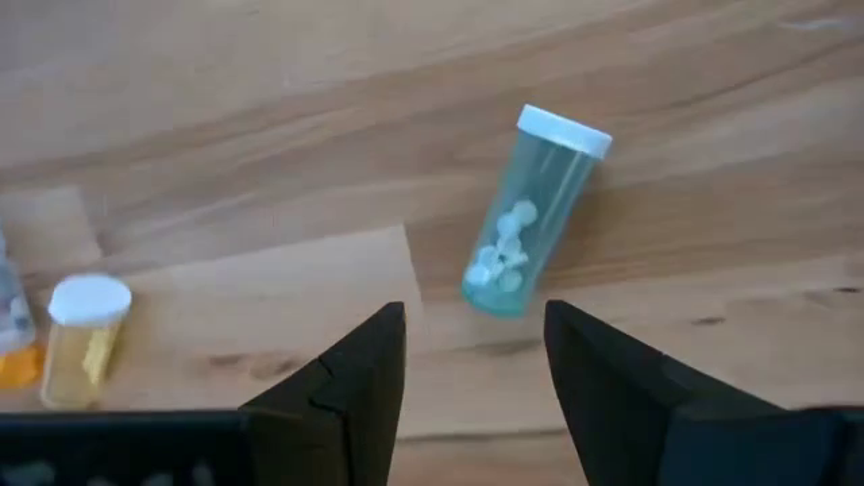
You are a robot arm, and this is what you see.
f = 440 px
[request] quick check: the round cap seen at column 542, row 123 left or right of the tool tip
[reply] right
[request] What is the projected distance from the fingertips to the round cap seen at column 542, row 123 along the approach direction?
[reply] 2.6 centimetres
